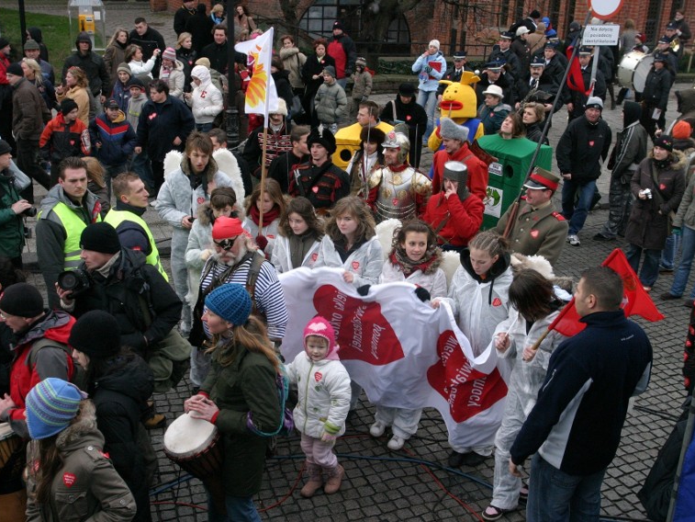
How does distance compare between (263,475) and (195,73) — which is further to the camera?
(195,73)

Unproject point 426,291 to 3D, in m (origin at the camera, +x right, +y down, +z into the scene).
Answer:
(0.60, 0.23, 5.89)

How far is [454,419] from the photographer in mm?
5865

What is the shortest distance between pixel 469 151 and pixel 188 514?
495 cm

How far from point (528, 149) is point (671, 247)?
2422 mm

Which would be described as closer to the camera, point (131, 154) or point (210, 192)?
point (210, 192)

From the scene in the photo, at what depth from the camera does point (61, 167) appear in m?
6.30

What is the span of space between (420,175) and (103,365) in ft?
14.4

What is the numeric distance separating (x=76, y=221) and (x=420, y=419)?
3.30 metres

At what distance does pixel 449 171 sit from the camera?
725cm

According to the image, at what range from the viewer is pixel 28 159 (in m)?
11.7

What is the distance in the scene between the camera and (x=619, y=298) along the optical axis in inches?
163

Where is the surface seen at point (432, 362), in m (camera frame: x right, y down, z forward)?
(0.66, 0.79, 6.04)

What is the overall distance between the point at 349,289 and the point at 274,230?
4.48 feet

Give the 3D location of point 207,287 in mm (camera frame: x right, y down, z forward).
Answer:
(-1043, 194, 5743)

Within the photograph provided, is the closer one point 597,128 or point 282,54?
point 597,128

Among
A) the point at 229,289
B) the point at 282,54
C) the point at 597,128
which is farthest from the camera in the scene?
the point at 282,54

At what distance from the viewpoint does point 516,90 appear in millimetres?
16604

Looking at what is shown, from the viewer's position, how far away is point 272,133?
9.95 meters

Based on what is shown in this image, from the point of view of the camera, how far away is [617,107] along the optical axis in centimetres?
2066

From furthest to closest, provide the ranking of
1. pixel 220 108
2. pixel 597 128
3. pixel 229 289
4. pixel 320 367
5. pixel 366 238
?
pixel 220 108 > pixel 597 128 > pixel 366 238 > pixel 320 367 > pixel 229 289

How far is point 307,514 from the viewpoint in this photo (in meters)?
5.36

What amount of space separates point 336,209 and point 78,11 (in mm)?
13766
